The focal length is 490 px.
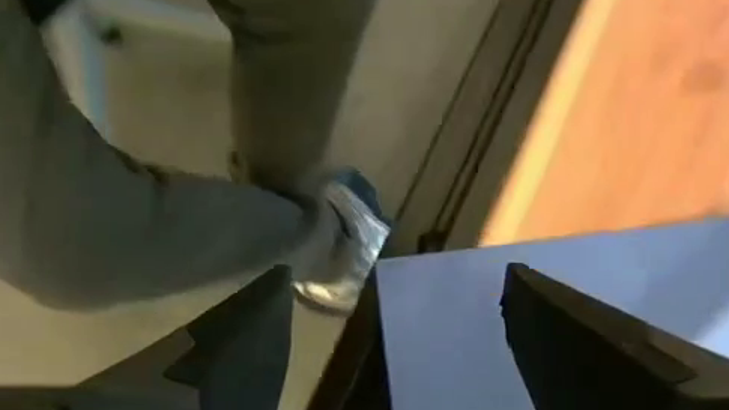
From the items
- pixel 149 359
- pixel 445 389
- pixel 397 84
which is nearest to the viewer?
pixel 149 359

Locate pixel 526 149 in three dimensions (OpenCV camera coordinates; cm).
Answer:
(4.4, -1.5, 13.4)

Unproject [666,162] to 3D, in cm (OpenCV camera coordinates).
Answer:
(8.3, -1.2, 13.3)

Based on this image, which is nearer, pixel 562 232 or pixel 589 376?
pixel 589 376

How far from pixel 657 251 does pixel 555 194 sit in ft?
0.10

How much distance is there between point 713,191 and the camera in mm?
132

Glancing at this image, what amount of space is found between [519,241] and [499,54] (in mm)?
54

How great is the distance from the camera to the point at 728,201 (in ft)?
0.43

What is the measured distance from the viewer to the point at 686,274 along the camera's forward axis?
12.7cm

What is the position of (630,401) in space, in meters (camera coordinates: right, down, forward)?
(0.036, 0.026, 0.065)

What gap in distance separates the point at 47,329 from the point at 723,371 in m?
0.90

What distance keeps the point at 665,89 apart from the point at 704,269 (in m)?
0.05

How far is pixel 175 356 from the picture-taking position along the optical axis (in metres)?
0.06

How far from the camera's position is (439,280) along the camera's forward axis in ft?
0.42

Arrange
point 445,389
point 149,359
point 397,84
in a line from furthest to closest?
point 397,84 > point 445,389 > point 149,359

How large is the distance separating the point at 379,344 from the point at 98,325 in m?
0.77

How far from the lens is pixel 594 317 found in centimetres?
7.8

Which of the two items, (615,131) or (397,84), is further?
(397,84)

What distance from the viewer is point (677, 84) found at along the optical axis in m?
0.14

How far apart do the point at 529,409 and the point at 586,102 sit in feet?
0.28

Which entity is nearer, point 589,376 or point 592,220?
point 589,376

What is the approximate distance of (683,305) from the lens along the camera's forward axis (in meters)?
0.13

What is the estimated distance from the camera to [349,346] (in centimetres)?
12.7
